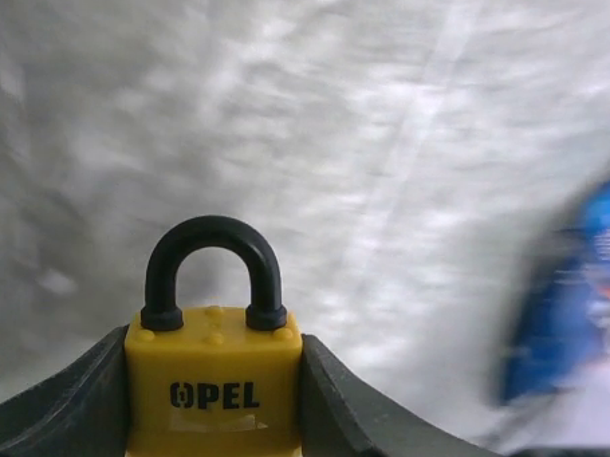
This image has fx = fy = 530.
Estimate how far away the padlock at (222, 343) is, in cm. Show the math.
Real size ≈ 4.2 cm
Edges: (125, 343), (302, 343)
Size in the image = 302 - 125 = 177 px
Distance from the camera = focal length * real size / size in the image = 530 * 4.2 / 177 = 12.6 cm
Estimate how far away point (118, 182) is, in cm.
15.5
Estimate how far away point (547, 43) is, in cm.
29.3
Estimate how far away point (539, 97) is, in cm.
31.0
